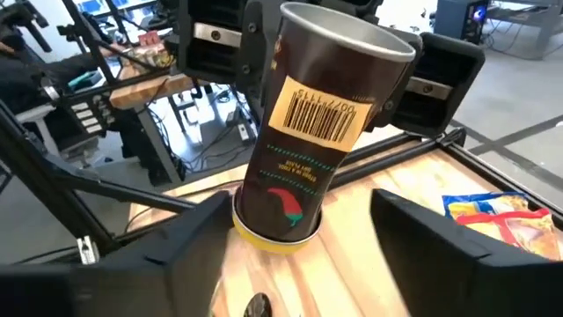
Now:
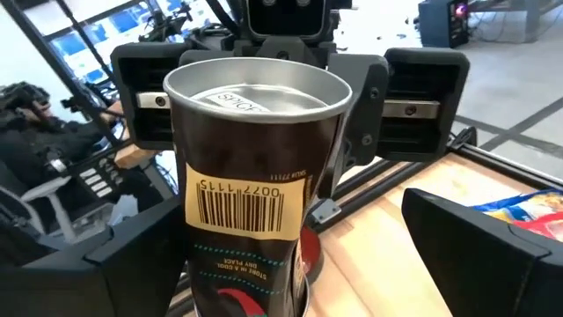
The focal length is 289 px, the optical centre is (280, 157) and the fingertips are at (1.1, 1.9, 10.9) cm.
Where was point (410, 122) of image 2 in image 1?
[423, 100]
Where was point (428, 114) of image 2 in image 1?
[441, 95]
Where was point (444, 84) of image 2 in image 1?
[460, 73]
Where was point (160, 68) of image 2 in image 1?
[220, 5]
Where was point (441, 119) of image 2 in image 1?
[449, 102]
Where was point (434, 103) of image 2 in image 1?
[447, 87]
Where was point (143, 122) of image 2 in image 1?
[193, 53]
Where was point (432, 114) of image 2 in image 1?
[444, 95]
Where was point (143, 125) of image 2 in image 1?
[193, 55]
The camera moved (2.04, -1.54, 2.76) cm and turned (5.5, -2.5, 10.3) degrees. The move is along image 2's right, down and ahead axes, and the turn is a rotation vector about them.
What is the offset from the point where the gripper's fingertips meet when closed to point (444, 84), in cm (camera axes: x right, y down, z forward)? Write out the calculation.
In image 1: (460, 73)
Lens distortion: small, but there's too little parallax to triangulate reliably
Estimated depth ≈ 14.5 cm
Right of the camera = (x - centre x) · depth / focal length = (444 - 280) · 14.5 / 289 = 8.2 cm
Down from the camera = (y - centre y) · depth / focal length = (84 - 157) · 14.5 / 289 = -3.7 cm
From the fingertips = (right, down, depth) - fingertips = (8.2, -3.7, 14.5) - (1.1, 1.9, 10.9) = (7.1, -5.6, 3.6) cm
Would the fingertips close on that exact spot? no
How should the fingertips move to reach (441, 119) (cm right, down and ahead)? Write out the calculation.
In image 1: (449, 102)
Lens distortion: small
Corrected for the turn = (449, 102) rotated by (-5.5, 2.5, -10.3) degrees = (453, 99)
Parallax in y = 99 - 119 = -20 px
Pixels from centre = 99 - 157 = -58 px
Depth = (focal length · move down - pixels from centre · move ahead) / parallax = (289 · (-1.54) - (-58) · 2.76) / (-20) = (-445.06 - (-160.08)) / (-20) = -284.98 / (-20) = 14.2 cm
Right of the camera = (x - centre x) · depth / focal length = (441 - 280) · 14.2 / 289 = 7.9 cm
Down from the camera = (y - centre y) · depth / focal length = (119 - 157) · 14.2 / 289 = -1.9 cm
From the fingertips = (right, down, depth) - fingertips = (7.9, -1.9, 14.2) - (1.1, 1.9, 10.9) = (6.8, -3.8, 3.3) cm
Would the fingertips close on that exact spot? no
